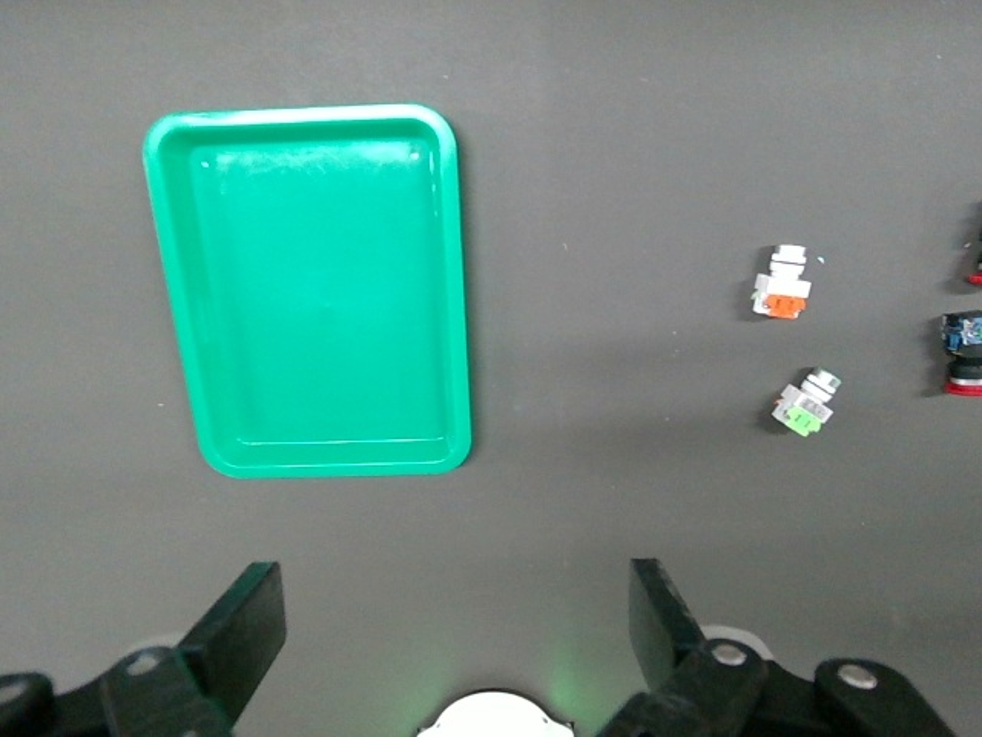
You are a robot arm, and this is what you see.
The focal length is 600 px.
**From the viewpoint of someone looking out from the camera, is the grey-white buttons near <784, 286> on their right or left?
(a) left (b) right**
b

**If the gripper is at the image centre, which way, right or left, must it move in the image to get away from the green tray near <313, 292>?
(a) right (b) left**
a

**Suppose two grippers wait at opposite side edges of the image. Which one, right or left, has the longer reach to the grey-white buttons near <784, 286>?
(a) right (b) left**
b

